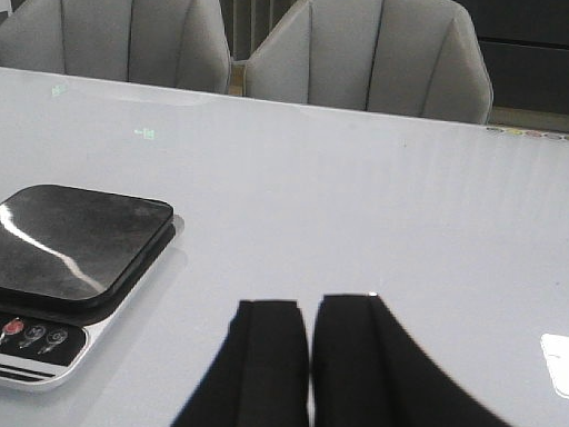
(1) Camera-to-spot at pixel [241, 290] range in cm? Return JSON.
Solution: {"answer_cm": 43.8}
(2) Work out how far the spot at pixel [42, 125] is from the camera's viewpoint. Report lengths in cm. Return JSON.
Solution: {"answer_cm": 72.9}
(3) Who's closer to the camera, the scale @ [49, 246] or the spot at pixel [36, 417]? Return JSON.
Solution: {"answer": "spot at pixel [36, 417]"}
(4) I'm trying to figure out if the spot at pixel [37, 48] or the spot at pixel [445, 158] is closer to the camera. Which? Return JSON.
Solution: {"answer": "spot at pixel [445, 158]"}
(5) Less than 110 cm between the lens and the spot at pixel [322, 182]? Return JSON.
Solution: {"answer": true}
